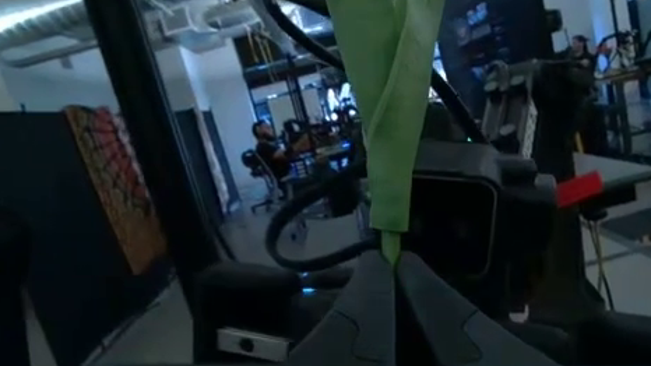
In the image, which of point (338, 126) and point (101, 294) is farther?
point (338, 126)

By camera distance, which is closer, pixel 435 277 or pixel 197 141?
pixel 435 277

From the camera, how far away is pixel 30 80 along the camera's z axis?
15.445 feet

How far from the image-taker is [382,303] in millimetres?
76

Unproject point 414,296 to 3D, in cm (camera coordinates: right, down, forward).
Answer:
(1.6, 2.0, 7.9)

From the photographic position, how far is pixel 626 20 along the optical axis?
15.391 ft

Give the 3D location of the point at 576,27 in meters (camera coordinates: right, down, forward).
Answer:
(2.819, -1.750, 4.995)

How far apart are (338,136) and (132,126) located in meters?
4.42

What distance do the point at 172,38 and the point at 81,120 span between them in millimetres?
2251

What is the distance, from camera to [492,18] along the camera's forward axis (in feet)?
3.06

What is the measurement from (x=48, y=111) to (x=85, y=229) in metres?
0.85

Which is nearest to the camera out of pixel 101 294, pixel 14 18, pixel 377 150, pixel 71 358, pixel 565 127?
pixel 377 150

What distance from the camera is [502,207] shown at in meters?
0.16

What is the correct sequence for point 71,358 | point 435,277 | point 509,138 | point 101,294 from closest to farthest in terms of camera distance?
point 435,277
point 509,138
point 71,358
point 101,294

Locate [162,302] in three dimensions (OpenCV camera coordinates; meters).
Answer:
(-1.367, 1.008, 3.878)

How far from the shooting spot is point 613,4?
478.6cm

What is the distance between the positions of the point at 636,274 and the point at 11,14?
5163 millimetres

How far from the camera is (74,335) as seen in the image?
2.93m

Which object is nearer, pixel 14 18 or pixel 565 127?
pixel 565 127

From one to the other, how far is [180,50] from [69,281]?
10.788ft

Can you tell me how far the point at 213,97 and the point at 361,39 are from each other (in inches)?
218.90

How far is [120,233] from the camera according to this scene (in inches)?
145.04

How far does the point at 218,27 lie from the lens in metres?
5.48
